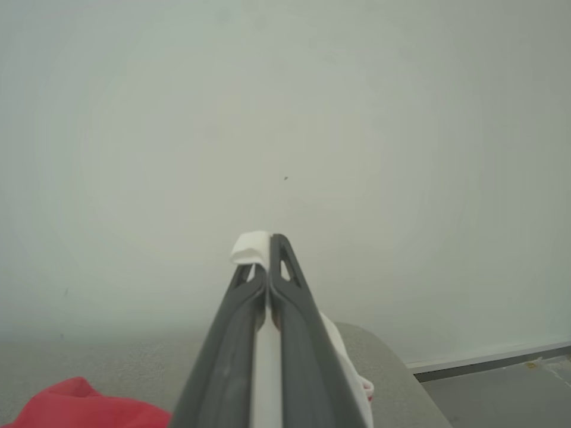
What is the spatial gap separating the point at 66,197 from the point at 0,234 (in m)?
0.12

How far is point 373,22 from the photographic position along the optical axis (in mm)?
436

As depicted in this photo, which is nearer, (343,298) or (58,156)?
(58,156)

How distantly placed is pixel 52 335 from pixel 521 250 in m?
0.94

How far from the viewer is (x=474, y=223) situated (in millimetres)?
583

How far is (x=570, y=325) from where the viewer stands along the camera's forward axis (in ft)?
2.49

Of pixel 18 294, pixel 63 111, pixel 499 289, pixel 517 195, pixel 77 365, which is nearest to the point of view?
pixel 77 365

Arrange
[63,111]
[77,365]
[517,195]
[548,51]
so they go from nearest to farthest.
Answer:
[77,365], [63,111], [548,51], [517,195]

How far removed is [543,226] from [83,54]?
0.90 metres

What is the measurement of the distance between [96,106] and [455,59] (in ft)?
1.84

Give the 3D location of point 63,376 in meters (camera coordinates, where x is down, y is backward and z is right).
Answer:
(0.193, -0.328, -0.263)

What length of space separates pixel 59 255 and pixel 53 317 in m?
0.12

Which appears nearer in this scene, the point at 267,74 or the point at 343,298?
the point at 267,74

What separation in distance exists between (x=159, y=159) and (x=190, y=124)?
7.0 centimetres

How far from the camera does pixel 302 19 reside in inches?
16.37

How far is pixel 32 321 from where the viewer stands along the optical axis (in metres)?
0.47

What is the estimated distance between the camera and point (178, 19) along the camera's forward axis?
0.39 metres

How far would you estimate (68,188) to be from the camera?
419mm

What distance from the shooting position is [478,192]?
563 millimetres

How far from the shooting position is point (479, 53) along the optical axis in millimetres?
481

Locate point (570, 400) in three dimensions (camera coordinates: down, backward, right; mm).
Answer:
(447, -671, 684)

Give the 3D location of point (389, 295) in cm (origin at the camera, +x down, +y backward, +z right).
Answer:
(16.5, -59.5, 21.2)

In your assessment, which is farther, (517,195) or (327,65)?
(517,195)
